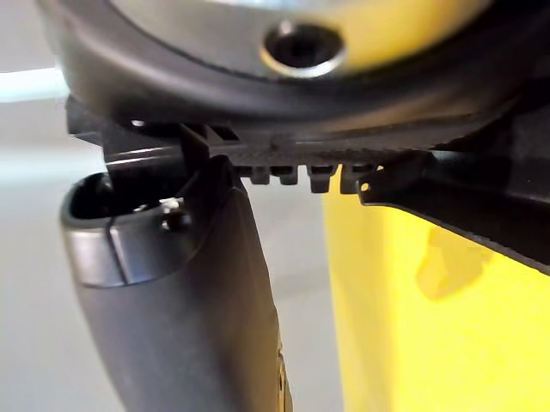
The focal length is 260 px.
Operator: Pick the nearer of the housing at (481, 215) and the surface at (416, 76).
Robot: The surface at (416, 76)
Operator: How far away does the surface at (481, 67) sit from the point where this was shot in centimetres?
Robot: ~4.8 cm
Operator: The surface at (528, 362) — depth in centimetres?
Robot: ~9.1 cm
Operator: Which is closer to the camera if you compare the surface at (467, 156) and the surface at (362, 183)?
Robot: The surface at (467, 156)
Operator: How far off is the surface at (471, 186) from whoever took this picture in centimetres?
Robot: ~8.7 cm
Operator: So how far away from us is the surface at (319, 150) in this picture in centimetres?
Robot: ~7.9 cm
Operator: What's the straight distance from the surface at (416, 76) over to the housing at (481, 215) in centimetres?
Robot: ~5.0 cm
